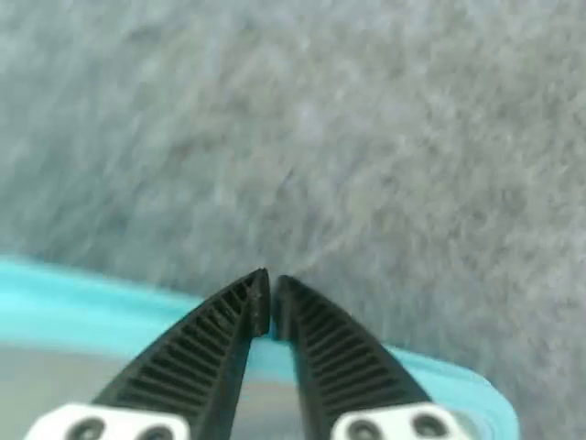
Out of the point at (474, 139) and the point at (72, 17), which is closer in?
The point at (72, 17).
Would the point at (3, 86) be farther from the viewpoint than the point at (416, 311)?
No.
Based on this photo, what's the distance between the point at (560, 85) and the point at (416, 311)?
82 millimeters.
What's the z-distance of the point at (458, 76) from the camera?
122 millimeters.
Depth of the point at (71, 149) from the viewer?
111 millimeters.
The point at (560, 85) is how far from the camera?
126 millimeters.
